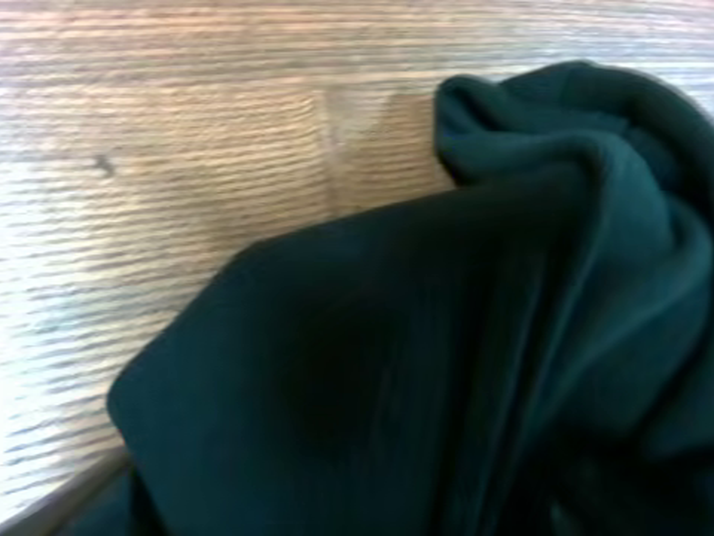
The spot at (264, 154) is farther from the camera than the spot at (682, 173) by 1 inch.
The spot at (116, 152) is farther from the camera than the spot at (496, 349) by 1 inch.
A straight line from the spot at (496, 349) to the spot at (264, 154) would be 3 inches long.
From the viewpoint of this photo, the spot at (229, 227) is 5 inches away.
